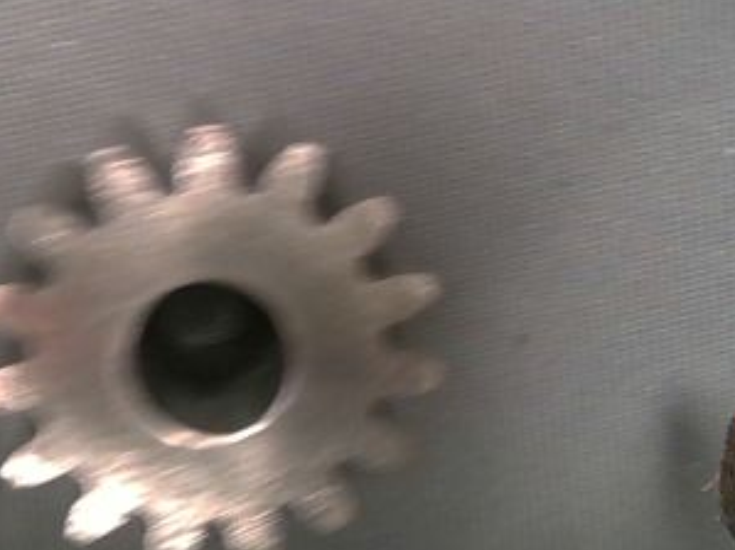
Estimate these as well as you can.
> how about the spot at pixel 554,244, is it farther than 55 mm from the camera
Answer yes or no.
Yes
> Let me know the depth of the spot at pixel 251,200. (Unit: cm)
Roughly 8.2 cm
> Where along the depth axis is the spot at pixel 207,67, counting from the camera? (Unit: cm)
Roughly 10.1 cm
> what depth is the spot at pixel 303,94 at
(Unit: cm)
Roughly 10.4 cm
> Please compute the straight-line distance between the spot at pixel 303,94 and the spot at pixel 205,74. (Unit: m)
Roughly 0.011 m
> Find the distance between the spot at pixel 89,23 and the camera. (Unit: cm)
Roughly 9.7 cm
